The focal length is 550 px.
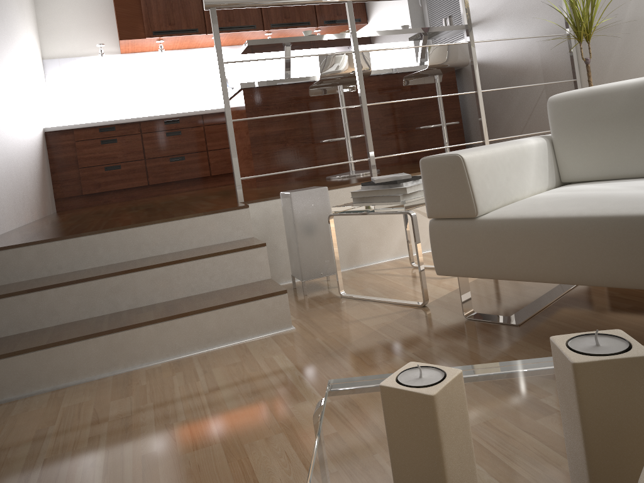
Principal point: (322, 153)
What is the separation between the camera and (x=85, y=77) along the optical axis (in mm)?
5911

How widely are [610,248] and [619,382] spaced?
1056 mm

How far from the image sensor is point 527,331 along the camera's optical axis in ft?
5.59

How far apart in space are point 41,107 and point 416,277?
4209mm

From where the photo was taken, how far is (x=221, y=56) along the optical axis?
2797 mm

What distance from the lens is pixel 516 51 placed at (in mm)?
4077

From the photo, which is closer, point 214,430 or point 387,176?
point 214,430

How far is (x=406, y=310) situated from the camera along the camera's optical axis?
2.09m

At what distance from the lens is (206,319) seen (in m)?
1.97

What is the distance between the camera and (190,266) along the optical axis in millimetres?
2200

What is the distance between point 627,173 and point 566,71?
193 centimetres

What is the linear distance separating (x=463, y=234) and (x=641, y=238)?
498 mm

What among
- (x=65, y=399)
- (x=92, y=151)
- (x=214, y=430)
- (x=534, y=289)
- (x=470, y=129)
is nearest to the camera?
(x=214, y=430)

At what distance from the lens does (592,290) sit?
6.60 ft

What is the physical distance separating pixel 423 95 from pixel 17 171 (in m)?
3.09

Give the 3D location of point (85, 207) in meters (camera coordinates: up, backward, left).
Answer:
(-0.52, -5.30, 2.27)

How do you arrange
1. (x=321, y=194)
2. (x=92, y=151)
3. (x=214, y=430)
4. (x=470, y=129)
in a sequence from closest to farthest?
1. (x=214, y=430)
2. (x=321, y=194)
3. (x=470, y=129)
4. (x=92, y=151)

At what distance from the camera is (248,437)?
4.26ft

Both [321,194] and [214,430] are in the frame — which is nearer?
[214,430]

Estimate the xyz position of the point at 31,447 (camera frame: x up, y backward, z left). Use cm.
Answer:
(-75, -141, 74)

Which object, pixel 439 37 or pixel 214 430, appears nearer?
pixel 214 430

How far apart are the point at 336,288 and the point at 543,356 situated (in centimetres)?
121

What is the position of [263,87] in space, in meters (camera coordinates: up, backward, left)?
(0.50, -4.16, 0.44)
